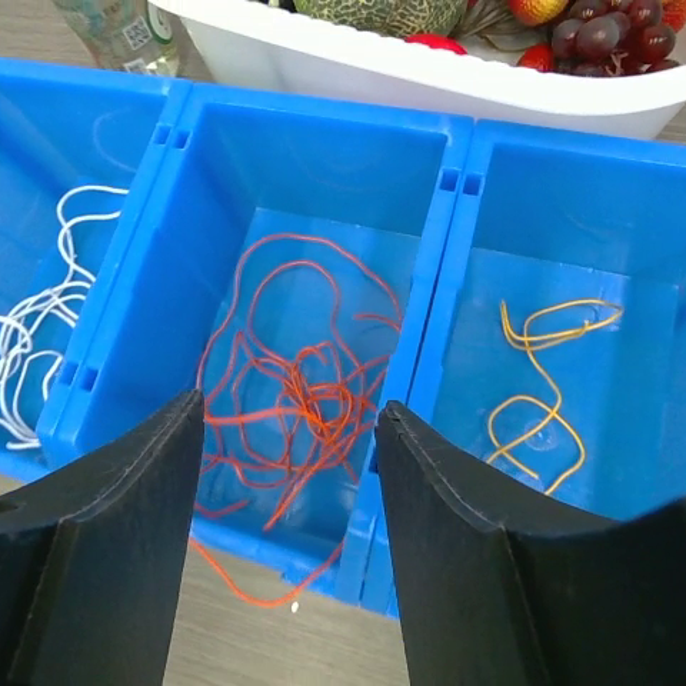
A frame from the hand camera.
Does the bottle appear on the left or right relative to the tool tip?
Hmm, left.
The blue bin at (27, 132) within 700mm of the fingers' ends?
Yes.
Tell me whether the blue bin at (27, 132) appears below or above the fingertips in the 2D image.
In the 2D image, the blue bin at (27, 132) is above the fingertips.
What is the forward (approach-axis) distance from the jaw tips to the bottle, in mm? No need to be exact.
330mm along the approach axis.
